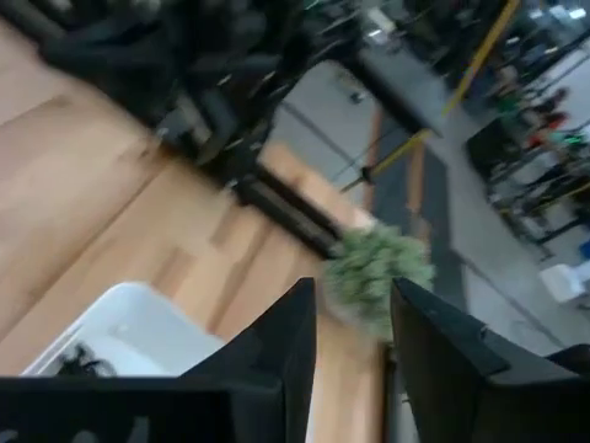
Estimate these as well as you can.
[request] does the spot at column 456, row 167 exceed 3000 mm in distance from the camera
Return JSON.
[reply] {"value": true}
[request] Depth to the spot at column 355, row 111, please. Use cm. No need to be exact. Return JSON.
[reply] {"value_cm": 334}
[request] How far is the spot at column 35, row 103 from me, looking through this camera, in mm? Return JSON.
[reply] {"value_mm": 453}
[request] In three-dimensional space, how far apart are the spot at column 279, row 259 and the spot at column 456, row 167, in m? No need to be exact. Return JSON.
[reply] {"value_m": 4.26}
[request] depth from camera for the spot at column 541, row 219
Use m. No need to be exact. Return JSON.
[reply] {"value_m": 4.42}
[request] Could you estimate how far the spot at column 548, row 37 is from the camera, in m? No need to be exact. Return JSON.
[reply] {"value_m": 4.65}
